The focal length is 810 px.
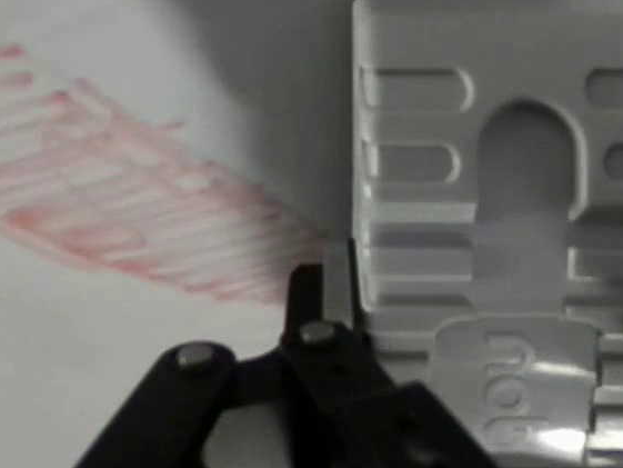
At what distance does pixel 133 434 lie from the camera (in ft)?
0.339

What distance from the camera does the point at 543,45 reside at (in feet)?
0.414

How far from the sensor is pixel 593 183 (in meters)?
0.128

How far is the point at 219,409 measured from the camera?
111 mm

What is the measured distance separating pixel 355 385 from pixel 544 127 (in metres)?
0.052

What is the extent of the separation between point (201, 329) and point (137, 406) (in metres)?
0.115

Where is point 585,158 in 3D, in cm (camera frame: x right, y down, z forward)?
(4.4, -1.2, 12.7)

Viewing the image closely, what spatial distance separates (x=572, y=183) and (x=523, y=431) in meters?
0.046

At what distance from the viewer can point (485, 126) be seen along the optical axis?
128 millimetres

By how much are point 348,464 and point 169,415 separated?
0.078 ft

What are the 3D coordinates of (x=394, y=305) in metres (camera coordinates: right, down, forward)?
(0.014, 0.012, 0.137)

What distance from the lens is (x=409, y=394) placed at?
0.104m

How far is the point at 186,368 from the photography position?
0.115 m

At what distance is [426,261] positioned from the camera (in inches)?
5.27

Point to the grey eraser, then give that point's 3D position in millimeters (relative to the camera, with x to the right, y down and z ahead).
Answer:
(525,33), at (34, -32, 126)
